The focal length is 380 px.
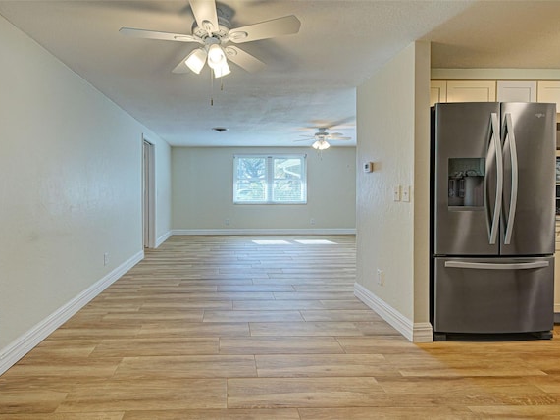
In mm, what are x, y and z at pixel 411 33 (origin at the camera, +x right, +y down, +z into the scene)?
(915, -1227, 2663)

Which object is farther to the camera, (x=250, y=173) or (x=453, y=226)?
(x=250, y=173)

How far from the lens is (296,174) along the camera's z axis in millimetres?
9685

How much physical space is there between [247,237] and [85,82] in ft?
18.9

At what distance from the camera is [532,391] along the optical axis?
2.13 meters

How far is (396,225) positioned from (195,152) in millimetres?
7215

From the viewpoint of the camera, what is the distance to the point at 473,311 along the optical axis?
2822 millimetres

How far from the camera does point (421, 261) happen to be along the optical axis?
2.86 m

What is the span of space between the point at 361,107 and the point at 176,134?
4.47 m

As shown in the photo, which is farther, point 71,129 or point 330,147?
point 330,147

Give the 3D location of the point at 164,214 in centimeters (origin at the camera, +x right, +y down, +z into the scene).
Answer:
(-260, 10, 852)

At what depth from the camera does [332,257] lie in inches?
250

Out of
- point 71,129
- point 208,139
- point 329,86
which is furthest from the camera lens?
point 208,139

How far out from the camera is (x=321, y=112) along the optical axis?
209 inches

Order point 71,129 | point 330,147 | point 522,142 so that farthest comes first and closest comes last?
point 330,147, point 71,129, point 522,142

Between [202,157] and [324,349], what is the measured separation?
7526 millimetres

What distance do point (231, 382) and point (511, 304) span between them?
6.92 feet

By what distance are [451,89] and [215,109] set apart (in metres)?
2.96

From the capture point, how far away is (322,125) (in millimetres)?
6310

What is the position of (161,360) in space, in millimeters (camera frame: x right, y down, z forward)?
(-766, 971, 2446)

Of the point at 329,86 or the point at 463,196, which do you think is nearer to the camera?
the point at 463,196

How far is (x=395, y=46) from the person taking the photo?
2895mm

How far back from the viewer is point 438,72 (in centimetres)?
334
